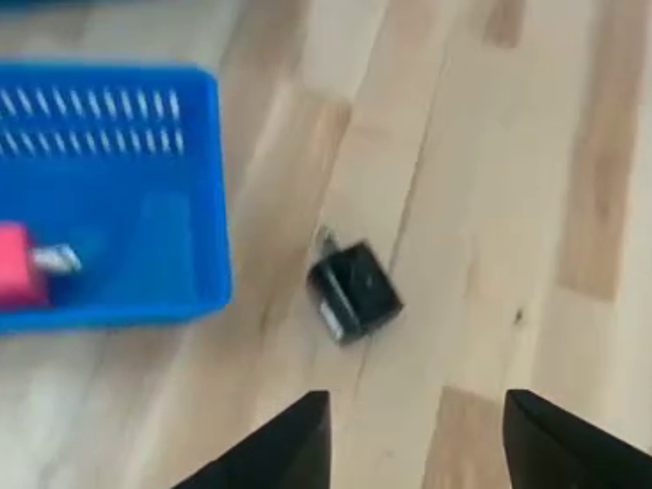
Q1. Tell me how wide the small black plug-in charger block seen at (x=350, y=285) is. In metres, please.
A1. ~0.036m.

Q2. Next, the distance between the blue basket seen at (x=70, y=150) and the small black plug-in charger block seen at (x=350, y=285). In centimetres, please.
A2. ~15.6cm.

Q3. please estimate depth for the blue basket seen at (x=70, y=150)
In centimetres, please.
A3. ~28.3cm.

